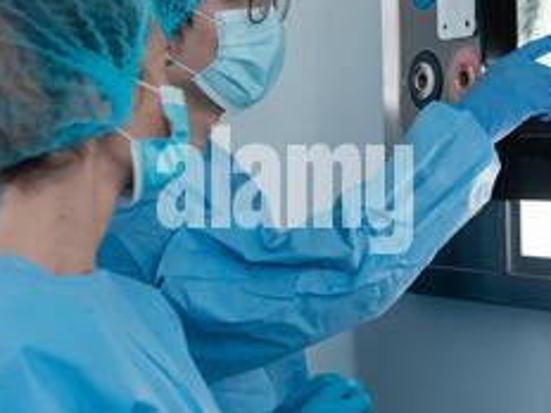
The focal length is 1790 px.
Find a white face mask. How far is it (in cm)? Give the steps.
Pixel: (160, 150)
Edges: (138, 200), (174, 86)
Span in the image = √((174 - 138)² + (200 - 86)²) = 120 px
Actual span ≈ 12.1 cm
Depth = focal length · actual span / span in the image = 1790 · 12.1 / 120 = 180.5 cm
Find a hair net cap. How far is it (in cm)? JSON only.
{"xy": [29, 58], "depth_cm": 172.7}
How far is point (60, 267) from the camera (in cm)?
173.2
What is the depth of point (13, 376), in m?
1.612
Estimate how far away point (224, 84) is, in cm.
223.2
